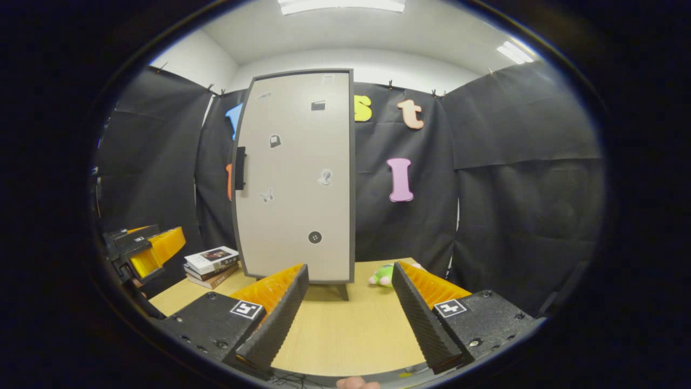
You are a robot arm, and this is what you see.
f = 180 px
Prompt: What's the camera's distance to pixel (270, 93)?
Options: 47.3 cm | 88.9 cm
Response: 47.3 cm

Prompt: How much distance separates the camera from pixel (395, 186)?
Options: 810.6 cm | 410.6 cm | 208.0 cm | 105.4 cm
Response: 105.4 cm

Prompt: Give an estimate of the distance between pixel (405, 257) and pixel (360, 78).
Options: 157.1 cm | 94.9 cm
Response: 157.1 cm

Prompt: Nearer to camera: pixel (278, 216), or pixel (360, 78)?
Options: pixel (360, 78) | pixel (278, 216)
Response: pixel (278, 216)

